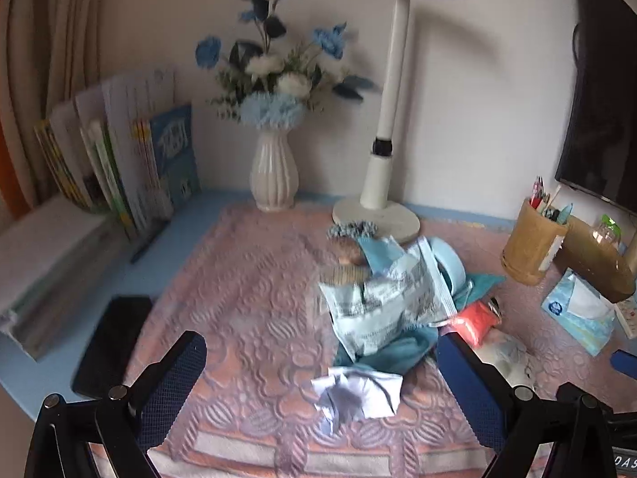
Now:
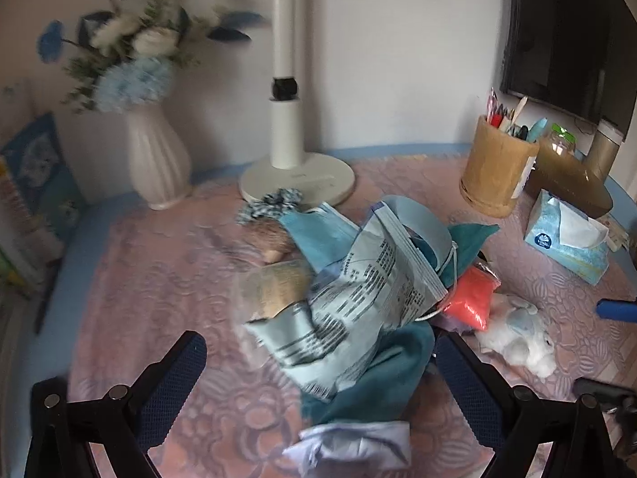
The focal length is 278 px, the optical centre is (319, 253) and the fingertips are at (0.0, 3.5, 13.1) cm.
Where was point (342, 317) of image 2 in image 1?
[381, 298]
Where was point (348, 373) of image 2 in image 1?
[374, 337]
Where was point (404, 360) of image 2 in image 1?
[414, 347]
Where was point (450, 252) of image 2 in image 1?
[466, 288]
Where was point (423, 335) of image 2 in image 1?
[432, 336]
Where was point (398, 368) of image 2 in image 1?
[408, 351]
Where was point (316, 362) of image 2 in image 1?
[357, 317]
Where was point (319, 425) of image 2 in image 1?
[343, 366]
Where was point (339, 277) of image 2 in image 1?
[386, 275]
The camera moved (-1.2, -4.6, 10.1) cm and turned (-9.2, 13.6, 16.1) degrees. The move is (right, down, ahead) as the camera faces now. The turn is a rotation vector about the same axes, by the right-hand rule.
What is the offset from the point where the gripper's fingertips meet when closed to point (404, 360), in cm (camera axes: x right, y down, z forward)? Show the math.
Same point in image 1: (414, 347)
Lens distortion: small
With the camera's turn undone = (414, 347) rotated by (9.2, -13.6, -16.1) degrees = (358, 278)
Parallax in y = 278 - 360 = -82 px
Pixels from centre = 278 - 253 = 25 px
Depth = (focal length * move down - pixels from centre * move ahead) / parallax = (278 * (-4.6) - 25 * 10.1) / (-82) = (-1278.8 - 252.5) / (-82) = -1531.3 / (-82) = 18.7 cm
Right of the camera ≈ 6.3 cm
Down from the camera ≈ 7.8 cm
Offset = (right, down, depth) - fingertips = (6.3, 7.8, 18.7) - (0.0, 3.5, 13.1) = (6.3, 4.3, 5.6) cm
Between the fingers? no
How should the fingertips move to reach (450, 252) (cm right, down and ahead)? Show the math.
Same point in image 1: (466, 288)
Lens distortion: too large to triangulate
Depth ≈ 18.5 cm
Right of the camera ≈ 9.5 cm
Down from the camera ≈ -0.1 cm
Offset = (right, down, depth) - fingertips = (9.5, -0.1, 18.5) - (0.0, 3.5, 13.1) = (9.5, -3.6, 5.4) cm
Between the fingers? no
